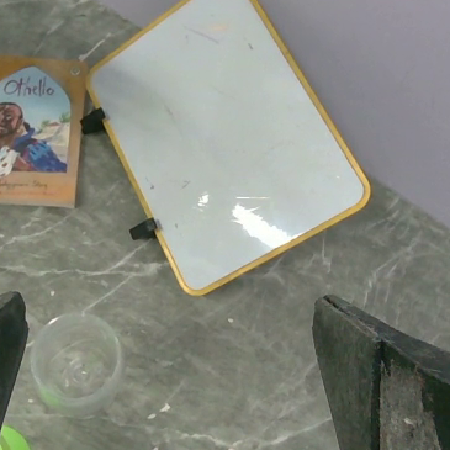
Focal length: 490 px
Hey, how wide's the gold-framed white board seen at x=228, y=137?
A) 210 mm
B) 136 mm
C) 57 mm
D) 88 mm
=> A) 210 mm
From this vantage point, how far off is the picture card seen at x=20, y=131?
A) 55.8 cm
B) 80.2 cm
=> A) 55.8 cm
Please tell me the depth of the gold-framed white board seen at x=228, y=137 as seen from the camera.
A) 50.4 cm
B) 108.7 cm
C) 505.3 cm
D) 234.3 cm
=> A) 50.4 cm
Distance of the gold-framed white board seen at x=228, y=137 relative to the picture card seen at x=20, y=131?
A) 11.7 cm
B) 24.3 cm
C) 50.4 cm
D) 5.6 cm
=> B) 24.3 cm
